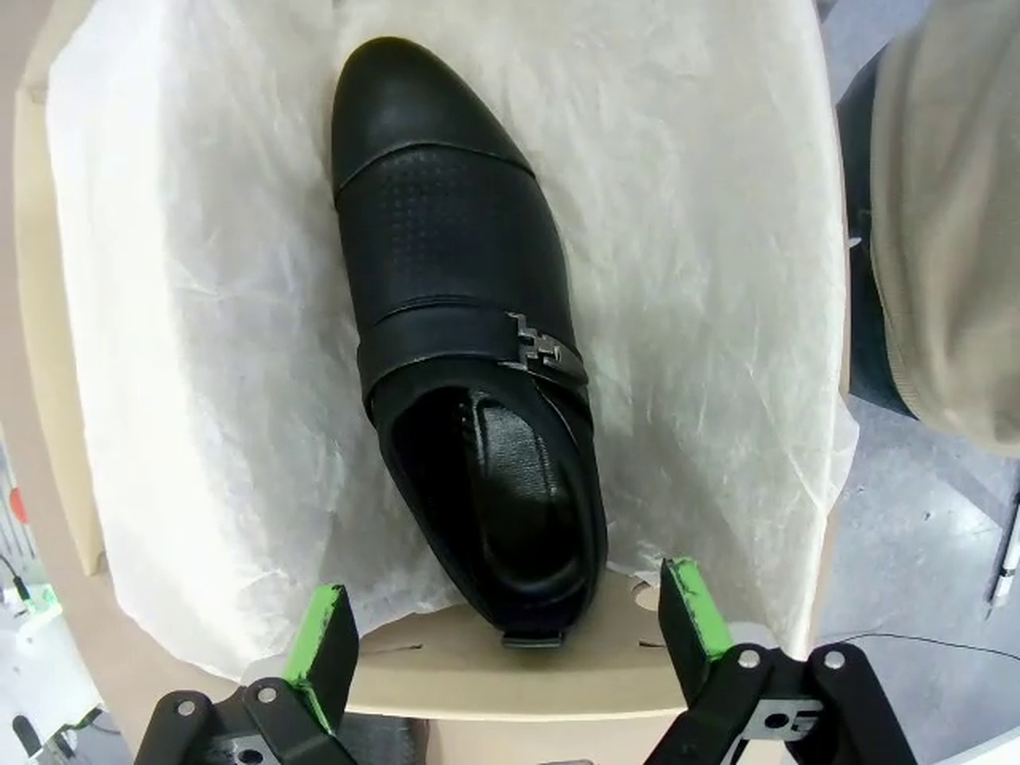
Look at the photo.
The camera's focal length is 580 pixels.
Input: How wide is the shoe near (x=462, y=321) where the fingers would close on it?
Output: 80 millimetres.
